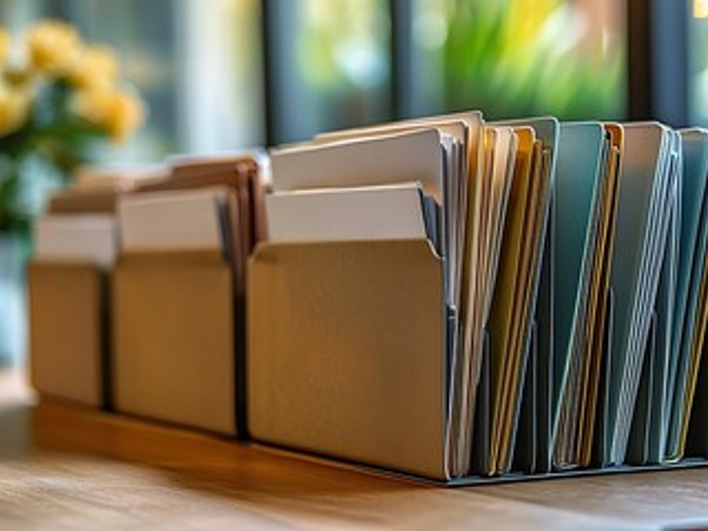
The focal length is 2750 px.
<question>How far is the cardboard file box at 175,339 from where the picture was taken?
a) 8.7 feet b) 5.9 feet</question>
<answer>a</answer>
